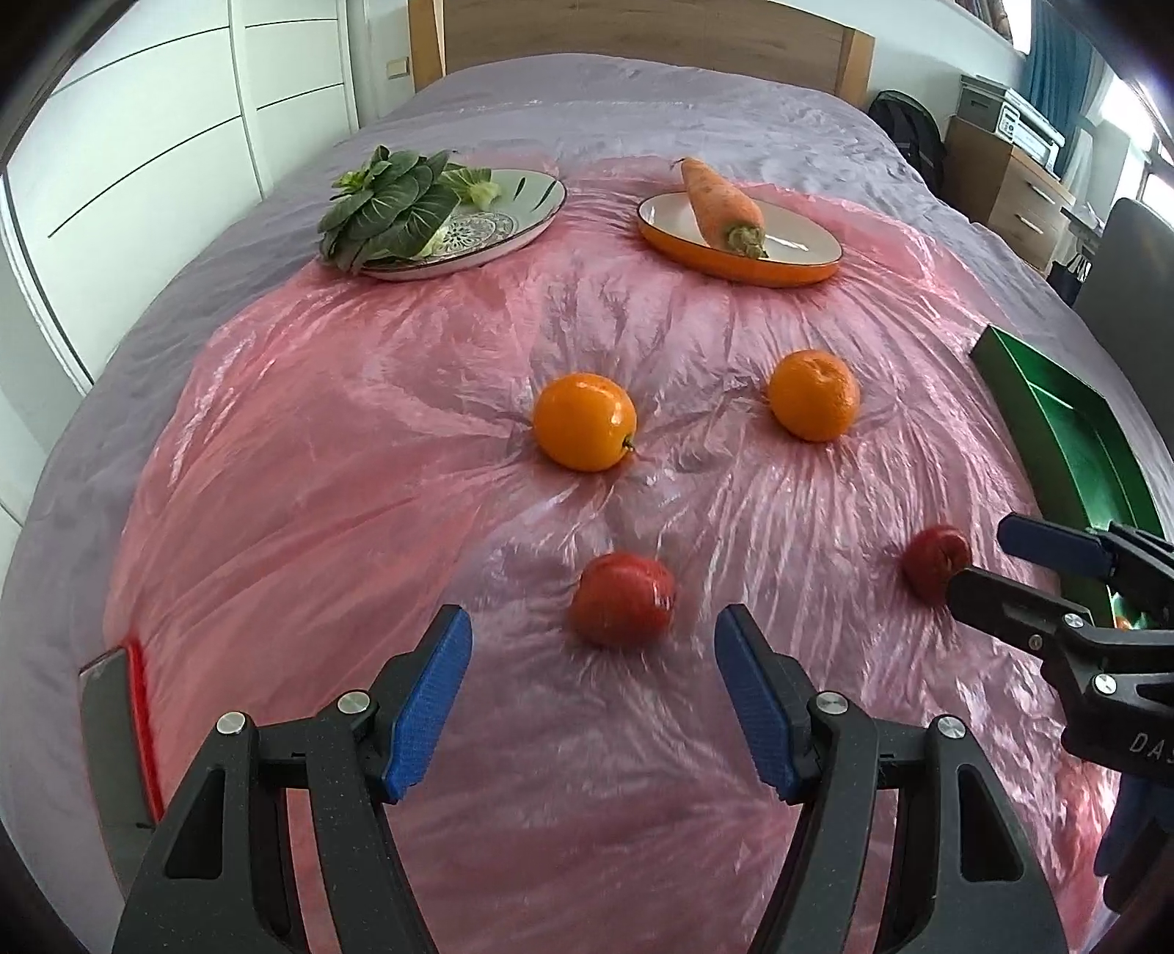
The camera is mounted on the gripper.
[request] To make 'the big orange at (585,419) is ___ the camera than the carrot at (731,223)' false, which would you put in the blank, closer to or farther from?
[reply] farther from
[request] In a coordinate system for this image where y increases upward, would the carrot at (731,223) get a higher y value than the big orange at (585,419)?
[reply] yes
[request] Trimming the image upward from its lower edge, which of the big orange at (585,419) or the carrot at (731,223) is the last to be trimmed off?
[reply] the carrot
